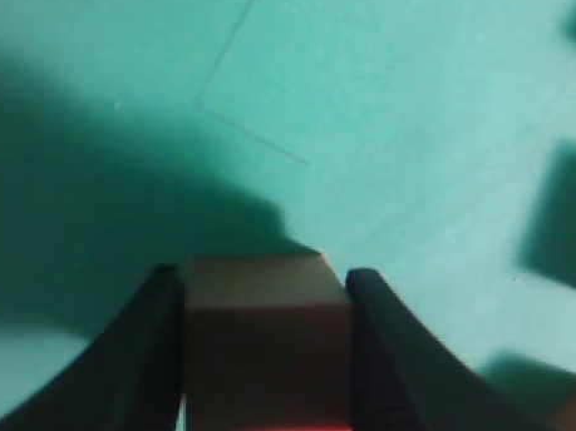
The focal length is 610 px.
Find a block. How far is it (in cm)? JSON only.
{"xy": [269, 318], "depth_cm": 10.5}
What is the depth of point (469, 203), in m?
0.138
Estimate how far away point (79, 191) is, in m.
0.134
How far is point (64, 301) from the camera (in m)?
0.138
